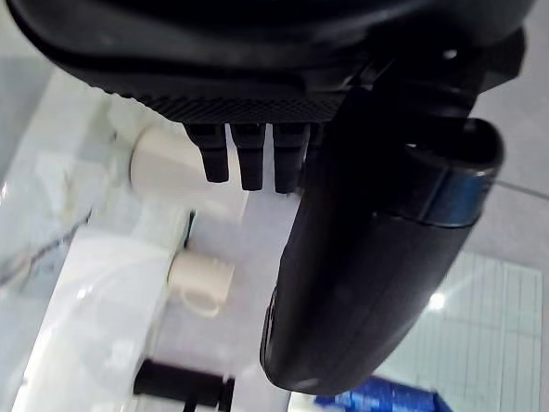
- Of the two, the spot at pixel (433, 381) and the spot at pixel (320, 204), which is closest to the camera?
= spot at pixel (320, 204)
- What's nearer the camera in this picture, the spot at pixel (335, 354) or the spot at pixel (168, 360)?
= spot at pixel (335, 354)
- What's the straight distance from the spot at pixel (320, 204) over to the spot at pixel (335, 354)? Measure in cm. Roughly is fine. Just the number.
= 4
